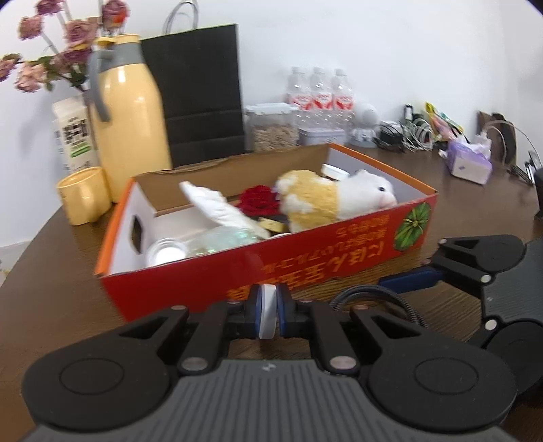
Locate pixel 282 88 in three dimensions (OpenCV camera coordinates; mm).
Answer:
(35, -375, 613)

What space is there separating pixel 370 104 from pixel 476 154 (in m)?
0.343

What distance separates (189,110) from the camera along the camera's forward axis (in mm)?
493

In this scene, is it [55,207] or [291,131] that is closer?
[291,131]

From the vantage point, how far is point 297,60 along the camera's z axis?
577 mm

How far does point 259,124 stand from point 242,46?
0.241m

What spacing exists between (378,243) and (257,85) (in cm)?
55.3

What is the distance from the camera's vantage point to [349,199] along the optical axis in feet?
0.781

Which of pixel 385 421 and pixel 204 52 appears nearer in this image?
pixel 385 421

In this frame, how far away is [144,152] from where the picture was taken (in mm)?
391

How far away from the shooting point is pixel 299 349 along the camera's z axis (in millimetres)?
173

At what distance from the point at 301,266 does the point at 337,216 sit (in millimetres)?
70

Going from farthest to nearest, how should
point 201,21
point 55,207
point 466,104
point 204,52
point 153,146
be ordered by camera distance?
point 466,104
point 55,207
point 201,21
point 204,52
point 153,146

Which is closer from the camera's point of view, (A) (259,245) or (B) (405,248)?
(A) (259,245)

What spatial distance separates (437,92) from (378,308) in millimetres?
938

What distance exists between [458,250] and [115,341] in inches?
8.64

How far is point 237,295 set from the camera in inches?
7.43

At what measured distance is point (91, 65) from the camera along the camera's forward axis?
252mm

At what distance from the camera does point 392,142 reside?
0.674 m

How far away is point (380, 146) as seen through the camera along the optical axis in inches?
26.83

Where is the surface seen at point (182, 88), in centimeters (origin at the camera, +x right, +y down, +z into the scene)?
(-18.9, -30.1, 46.8)

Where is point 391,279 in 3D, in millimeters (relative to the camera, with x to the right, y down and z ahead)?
(102, 44, 194)

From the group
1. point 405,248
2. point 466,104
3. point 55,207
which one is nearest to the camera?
point 405,248
